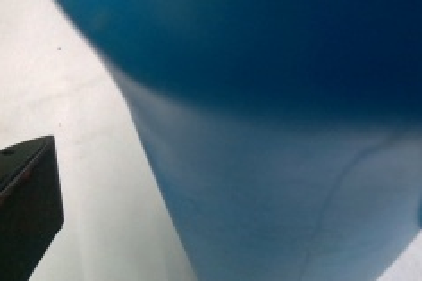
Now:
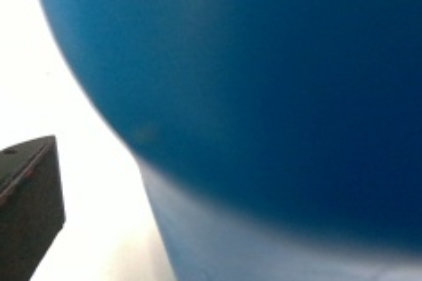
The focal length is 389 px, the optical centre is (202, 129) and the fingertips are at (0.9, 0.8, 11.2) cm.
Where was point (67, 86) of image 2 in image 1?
[77, 61]
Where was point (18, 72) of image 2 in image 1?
[31, 49]
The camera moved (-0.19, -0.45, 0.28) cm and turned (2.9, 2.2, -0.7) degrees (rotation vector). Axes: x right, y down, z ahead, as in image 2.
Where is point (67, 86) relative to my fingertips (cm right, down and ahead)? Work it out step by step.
Same point in image 1: (77, 61)
Lens distortion: small
With the camera's turn undone = (77, 61) rotated by (-2.9, -2.2, 0.7) degrees = (62, 79)
Parallax in y = 79 − 86 = -7 px, too small to triangulate
Estimated depth ≈ 22.8 cm
Right of the camera = (x − centre x) × depth / focal length = (67 − 202) × 22.8 / 389 = -7.9 cm
Down from the camera = (y − centre y) × depth / focal length = (86 − 129) × 22.8 / 389 = -2.5 cm
Offset = (right, down, depth) − fingertips = (-7.9, -2.5, 22.8) − (0.9, 0.8, 11.2) = (-8.8, -3.3, 11.6) cm
Would the fingertips close on that exact spot? no
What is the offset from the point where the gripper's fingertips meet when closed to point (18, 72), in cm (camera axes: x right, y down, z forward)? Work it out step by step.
Same point in image 1: (31, 49)
Lens distortion: small
With the camera's turn undone = (31, 49) rotated by (-2.9, -2.2, 0.7) degrees = (15, 66)
Parallax in y = 66 − 72 = -6 px, too small to triangulate
Estimated depth ≈ 23.7 cm
Right of the camera = (x − centre x) × depth / focal length = (18 − 202) × 23.7 / 389 = -11.2 cm
Down from the camera = (y − centre y) × depth / focal length = (72 − 129) × 23.7 / 389 = -3.5 cm
Offset = (right, down, depth) − fingertips = (-11.2, -3.5, 23.7) − (0.9, 0.8, 11.2) = (-12.1, -4.3, 12.5) cm
Would the fingertips close on that exact spot? no
